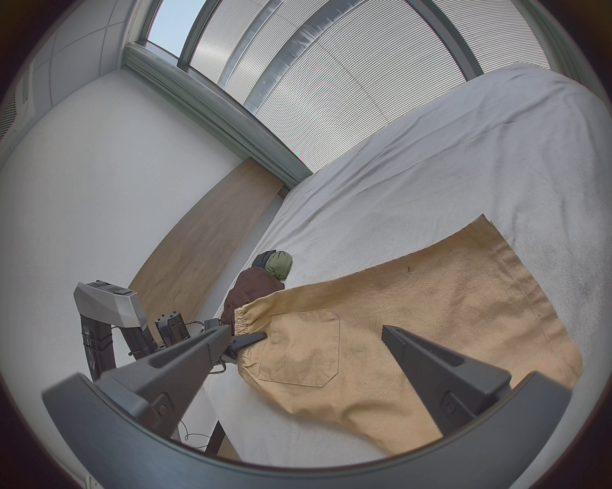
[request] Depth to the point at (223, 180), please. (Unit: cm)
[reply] 108.4 centimetres.
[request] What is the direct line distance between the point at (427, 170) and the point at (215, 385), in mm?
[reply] 867 millimetres.
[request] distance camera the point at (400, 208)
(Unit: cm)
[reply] 33.0 centimetres.
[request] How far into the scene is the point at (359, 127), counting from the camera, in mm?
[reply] 958 millimetres.
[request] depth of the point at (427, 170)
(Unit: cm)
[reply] 32.4 centimetres.
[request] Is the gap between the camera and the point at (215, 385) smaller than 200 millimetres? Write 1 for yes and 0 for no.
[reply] 0
